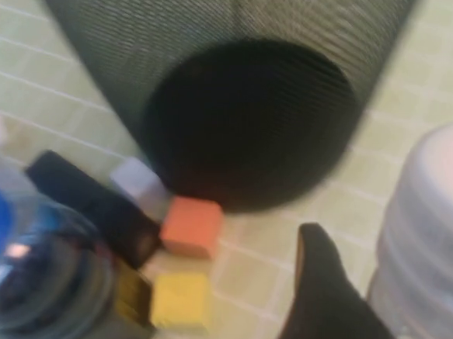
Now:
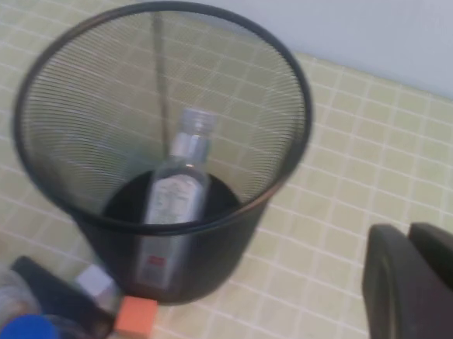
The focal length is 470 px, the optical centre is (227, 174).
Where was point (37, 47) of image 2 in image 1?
out of view
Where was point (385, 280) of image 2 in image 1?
on the gripper
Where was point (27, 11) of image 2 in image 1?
out of view
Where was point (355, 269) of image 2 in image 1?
out of view
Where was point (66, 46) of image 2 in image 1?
out of view
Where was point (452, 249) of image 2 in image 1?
on the gripper
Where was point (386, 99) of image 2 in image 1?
out of view
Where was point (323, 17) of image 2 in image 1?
out of view
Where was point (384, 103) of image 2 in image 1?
out of view
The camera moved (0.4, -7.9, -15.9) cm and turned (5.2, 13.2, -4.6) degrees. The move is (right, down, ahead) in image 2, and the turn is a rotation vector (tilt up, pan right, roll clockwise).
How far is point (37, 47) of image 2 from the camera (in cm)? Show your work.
Same point in image 1: out of view, so can't triangulate
Depth by eye ≈ 77.8 cm
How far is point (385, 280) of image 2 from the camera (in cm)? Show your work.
Same point in image 1: it moves with the camera, so can't triangulate
Depth by eye ≈ 10.2 cm
